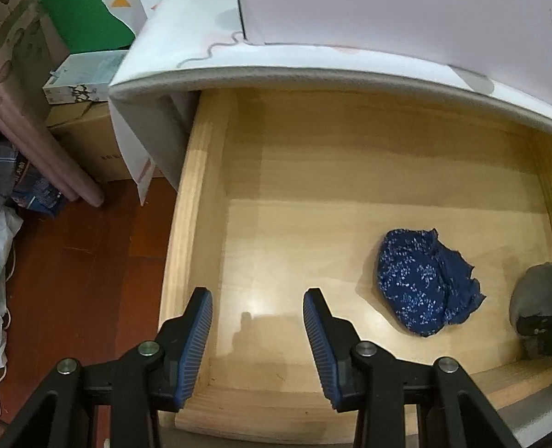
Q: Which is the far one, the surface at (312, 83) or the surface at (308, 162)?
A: The surface at (308, 162).
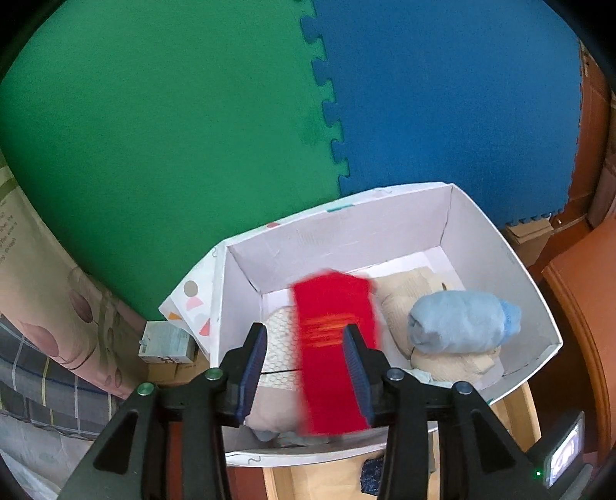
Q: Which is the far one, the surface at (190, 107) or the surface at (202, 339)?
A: The surface at (202, 339).
